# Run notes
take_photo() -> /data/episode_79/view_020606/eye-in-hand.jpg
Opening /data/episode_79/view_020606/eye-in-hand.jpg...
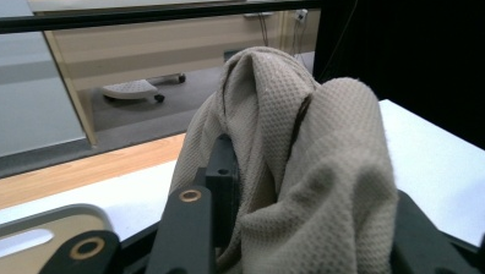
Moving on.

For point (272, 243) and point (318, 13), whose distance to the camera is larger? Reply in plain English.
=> For point (272, 243) versus point (318, 13), the deeper object is point (318, 13).
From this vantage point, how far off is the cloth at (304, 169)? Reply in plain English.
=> The camera is separated from the cloth at (304, 169) by 64 millimetres.
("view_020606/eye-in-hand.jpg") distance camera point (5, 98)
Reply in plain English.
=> From where the picture was taken, point (5, 98) is about 1152 millimetres away.
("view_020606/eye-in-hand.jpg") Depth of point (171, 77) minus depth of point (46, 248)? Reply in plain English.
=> The additional distance from the camera to point (171, 77), beyond point (46, 248), is 1956 millimetres.
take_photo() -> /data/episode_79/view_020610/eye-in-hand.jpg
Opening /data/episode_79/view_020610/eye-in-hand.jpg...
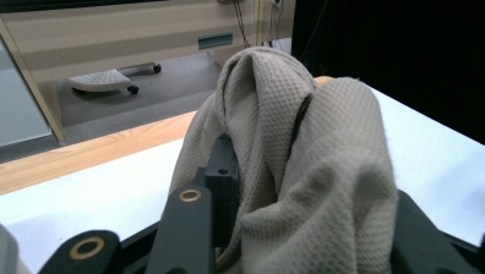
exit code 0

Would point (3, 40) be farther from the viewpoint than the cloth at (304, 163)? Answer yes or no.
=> yes
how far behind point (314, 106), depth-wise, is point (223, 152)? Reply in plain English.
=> Point (223, 152) is more remote from the camera than point (314, 106) by 23 millimetres.
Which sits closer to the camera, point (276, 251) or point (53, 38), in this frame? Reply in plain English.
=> Out of point (276, 251) and point (53, 38), closest to the camera is point (276, 251).
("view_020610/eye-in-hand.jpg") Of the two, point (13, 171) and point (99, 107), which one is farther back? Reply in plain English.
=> Of the two, point (13, 171) and point (99, 107), the farther is point (99, 107).
